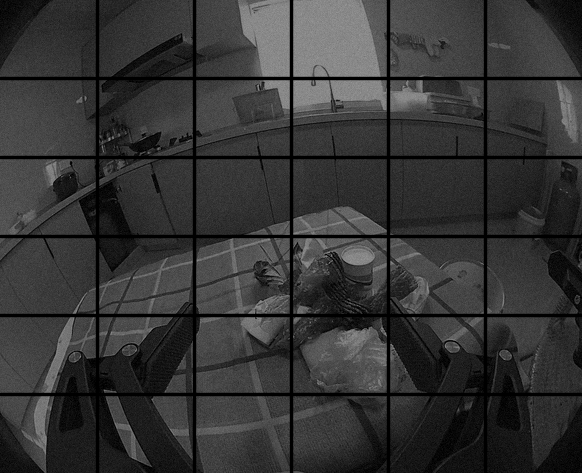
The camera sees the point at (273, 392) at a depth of 240 millimetres.
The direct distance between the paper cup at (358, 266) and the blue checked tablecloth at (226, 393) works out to 260 millimetres.
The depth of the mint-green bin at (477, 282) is 475 millimetres.
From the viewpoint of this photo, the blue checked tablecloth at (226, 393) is 242 millimetres away.
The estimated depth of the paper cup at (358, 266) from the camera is 311 millimetres.
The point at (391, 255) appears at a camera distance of 440 millimetres.
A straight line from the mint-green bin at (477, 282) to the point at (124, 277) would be 1034 millimetres long.
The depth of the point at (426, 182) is 1203 millimetres.
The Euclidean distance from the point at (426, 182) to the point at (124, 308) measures 1584 millimetres.
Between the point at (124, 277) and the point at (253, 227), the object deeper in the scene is the point at (253, 227).
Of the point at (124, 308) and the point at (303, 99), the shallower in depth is the point at (124, 308).
